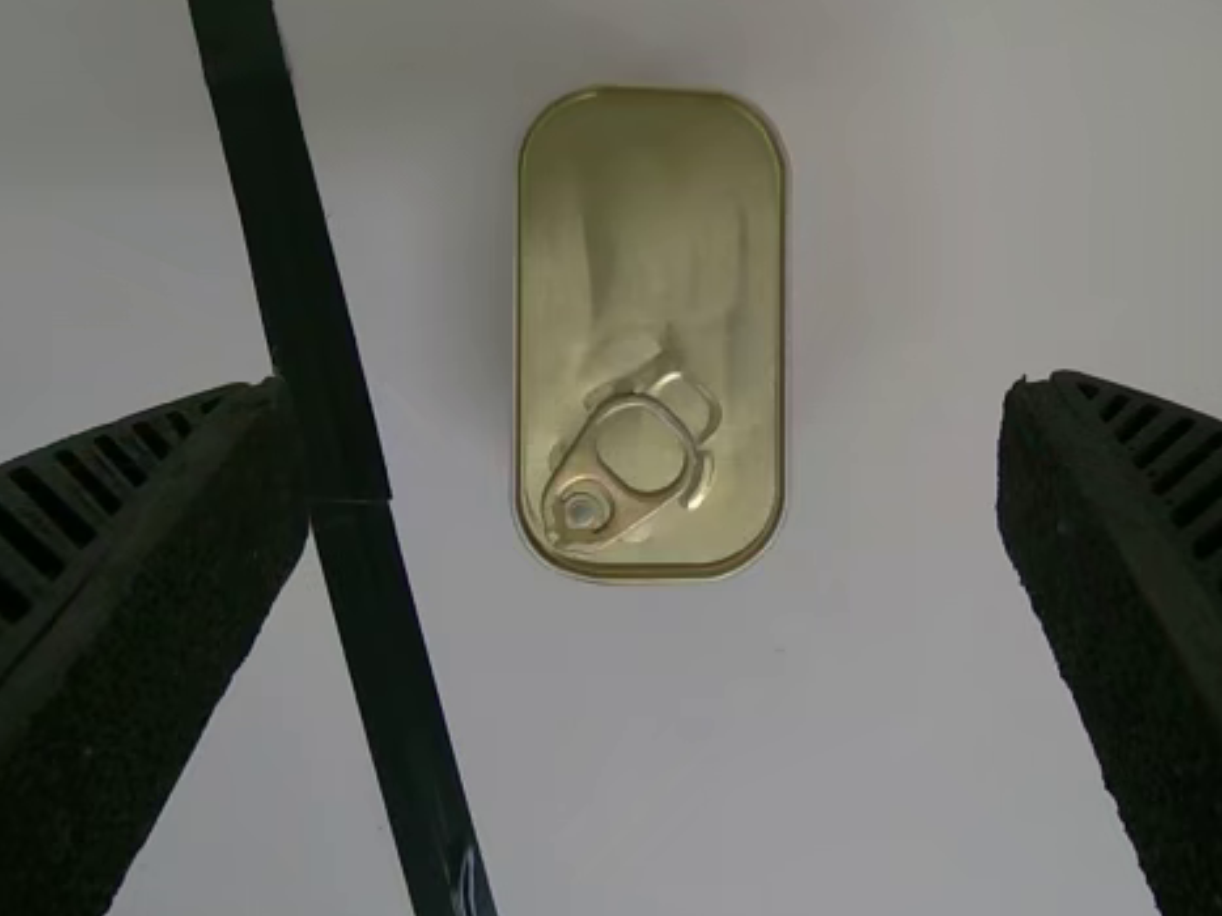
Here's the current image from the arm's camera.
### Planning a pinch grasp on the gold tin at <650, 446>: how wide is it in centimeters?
5.3

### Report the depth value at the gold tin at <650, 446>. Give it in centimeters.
21.1

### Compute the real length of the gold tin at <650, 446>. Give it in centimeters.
10.0

